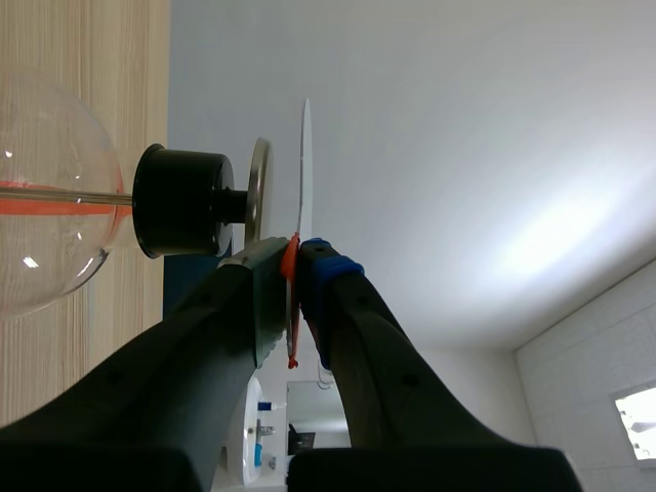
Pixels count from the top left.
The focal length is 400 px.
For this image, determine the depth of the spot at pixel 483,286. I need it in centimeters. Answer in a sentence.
The spot at pixel 483,286 is at a depth of 208.3 centimeters.
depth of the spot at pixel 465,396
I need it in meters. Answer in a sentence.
From the lens, the spot at pixel 465,396 is about 2.729 meters away.
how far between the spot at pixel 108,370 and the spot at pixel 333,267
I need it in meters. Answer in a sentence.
The distance separating the spot at pixel 108,370 and the spot at pixel 333,267 is roughly 0.053 meters.
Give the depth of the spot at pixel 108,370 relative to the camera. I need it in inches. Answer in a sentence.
Along the camera's viewing axis, the spot at pixel 108,370 is 2.5 inches out.
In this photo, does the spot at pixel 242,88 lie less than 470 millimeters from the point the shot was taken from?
no
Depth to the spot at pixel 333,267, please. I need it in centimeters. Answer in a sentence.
From the lens, the spot at pixel 333,267 is about 9.9 centimeters away.
